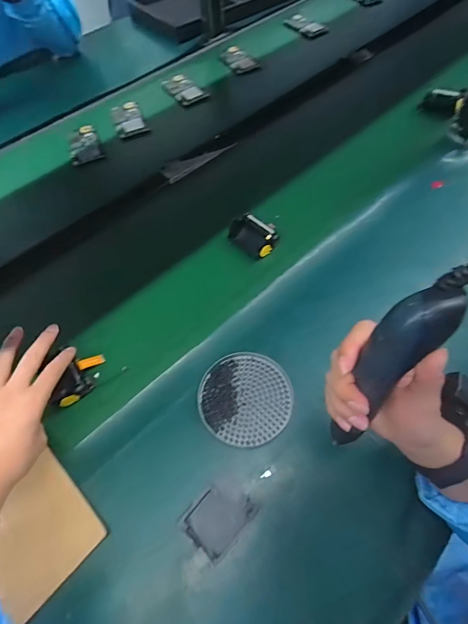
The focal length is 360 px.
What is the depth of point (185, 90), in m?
0.841
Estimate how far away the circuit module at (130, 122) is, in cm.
80.2
